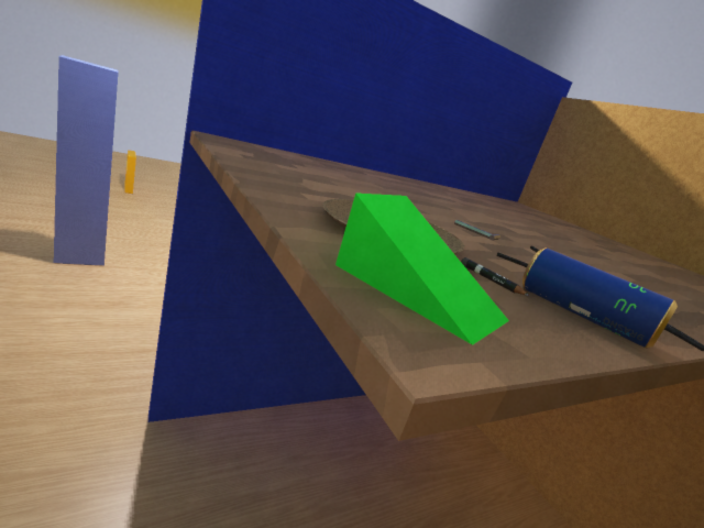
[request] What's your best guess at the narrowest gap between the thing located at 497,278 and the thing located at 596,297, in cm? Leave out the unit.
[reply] 1.1
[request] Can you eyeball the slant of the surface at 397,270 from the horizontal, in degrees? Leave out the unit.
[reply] 90
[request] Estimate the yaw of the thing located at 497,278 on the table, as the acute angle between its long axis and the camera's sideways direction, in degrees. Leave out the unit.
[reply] 50
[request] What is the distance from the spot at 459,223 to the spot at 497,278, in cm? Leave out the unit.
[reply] 28.6
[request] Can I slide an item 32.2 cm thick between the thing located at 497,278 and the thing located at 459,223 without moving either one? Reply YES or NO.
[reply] NO
